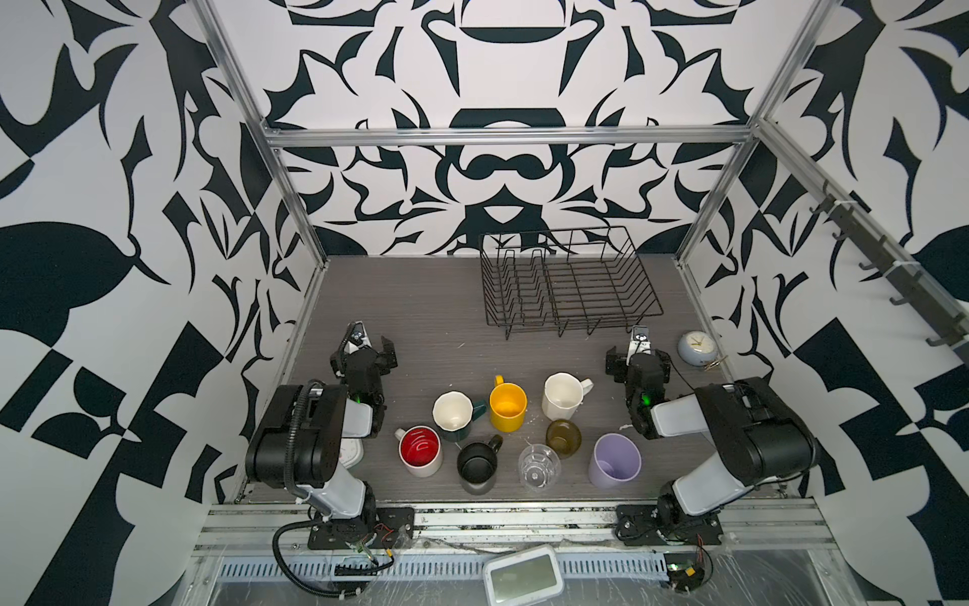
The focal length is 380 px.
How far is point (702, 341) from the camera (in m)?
0.988
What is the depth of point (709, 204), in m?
1.104
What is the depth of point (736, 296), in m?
1.009
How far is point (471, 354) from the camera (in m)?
1.017
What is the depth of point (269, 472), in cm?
45.4
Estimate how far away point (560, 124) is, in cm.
94.0
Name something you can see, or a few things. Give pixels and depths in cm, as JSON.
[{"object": "olive glass cup", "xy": [564, 437], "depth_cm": 85.9}, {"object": "clear glass cup", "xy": [540, 465], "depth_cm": 83.0}, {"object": "yellow mug", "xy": [507, 403], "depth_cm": 90.2}, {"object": "lilac plastic cup", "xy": [618, 460], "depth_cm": 79.5}, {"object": "black mug", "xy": [477, 462], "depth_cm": 82.7}, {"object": "cream white mug", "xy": [563, 393], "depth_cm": 88.8}]
